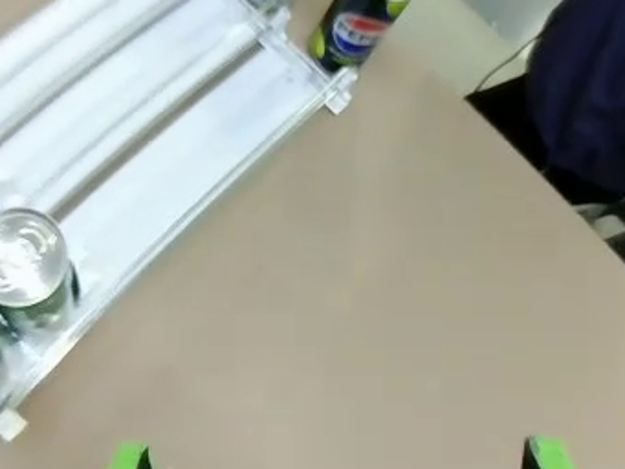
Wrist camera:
Input: distance camera the spot at (35, 457)
1: 23.6 cm 2: 13.5 cm 3: 41.2 cm 4: 72.1 cm
Output: 3
Input: Tell me which of the spot at (68, 444) and the spot at (437, 211) sits nearer to the lens.
1: the spot at (68, 444) 2: the spot at (437, 211)
Output: 1
Input: When you look at this picture and think about how far things are from the camera, which would you say is nearer, the spot at (325, 141) or the spot at (154, 268)?
1: the spot at (325, 141) 2: the spot at (154, 268)
Output: 2
Input: Range to the spot at (88, 99)?
1: 48.7 cm 2: 90.0 cm 3: 166.7 cm
Output: 1
